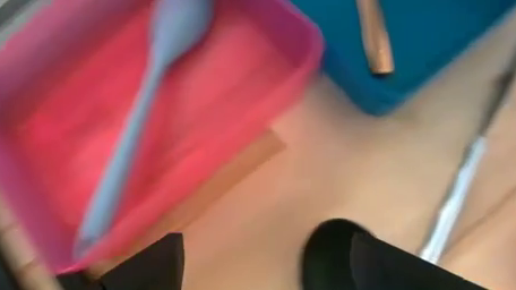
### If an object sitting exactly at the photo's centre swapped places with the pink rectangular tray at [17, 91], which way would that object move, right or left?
left

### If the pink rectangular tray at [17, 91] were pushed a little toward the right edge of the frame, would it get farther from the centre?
no

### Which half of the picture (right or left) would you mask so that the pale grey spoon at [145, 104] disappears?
left

